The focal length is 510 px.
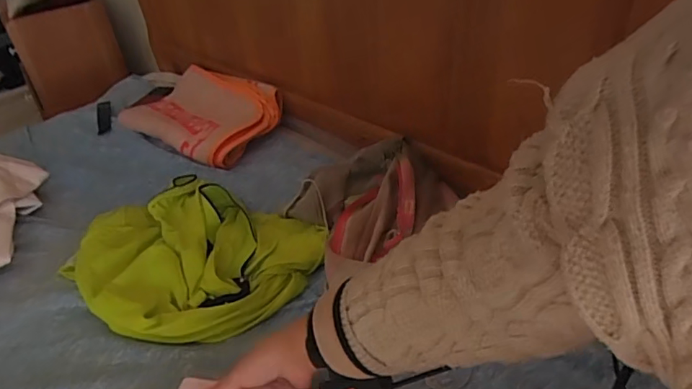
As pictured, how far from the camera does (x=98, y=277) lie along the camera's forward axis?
767 mm

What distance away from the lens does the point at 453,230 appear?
0.345 m

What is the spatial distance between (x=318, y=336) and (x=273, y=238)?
347 mm

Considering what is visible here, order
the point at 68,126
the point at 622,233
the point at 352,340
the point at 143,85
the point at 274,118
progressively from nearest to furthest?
the point at 622,233, the point at 352,340, the point at 274,118, the point at 68,126, the point at 143,85

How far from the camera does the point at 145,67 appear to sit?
2.140 meters

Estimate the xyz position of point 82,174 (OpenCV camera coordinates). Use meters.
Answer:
(-0.559, -0.042, 1.076)

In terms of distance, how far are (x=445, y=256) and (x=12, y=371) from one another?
0.653m

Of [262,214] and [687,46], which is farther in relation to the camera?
[262,214]

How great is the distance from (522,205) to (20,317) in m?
0.793

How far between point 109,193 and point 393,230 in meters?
0.622

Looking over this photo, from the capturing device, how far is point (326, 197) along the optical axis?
0.874 m

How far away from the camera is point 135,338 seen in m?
0.721

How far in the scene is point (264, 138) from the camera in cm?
106.1

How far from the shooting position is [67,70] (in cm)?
189.0

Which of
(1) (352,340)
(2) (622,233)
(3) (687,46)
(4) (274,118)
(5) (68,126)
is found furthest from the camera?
(5) (68,126)

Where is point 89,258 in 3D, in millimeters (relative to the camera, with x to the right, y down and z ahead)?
(-390, 98, 771)

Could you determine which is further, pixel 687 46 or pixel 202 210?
pixel 202 210

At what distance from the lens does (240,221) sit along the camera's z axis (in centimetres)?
86.6

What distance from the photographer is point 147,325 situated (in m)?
0.694

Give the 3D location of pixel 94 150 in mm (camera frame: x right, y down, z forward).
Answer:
(-580, -100, 1168)

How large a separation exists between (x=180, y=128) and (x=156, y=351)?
1.884 ft

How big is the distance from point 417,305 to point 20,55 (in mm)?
1843

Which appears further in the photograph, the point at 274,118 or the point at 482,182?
the point at 274,118
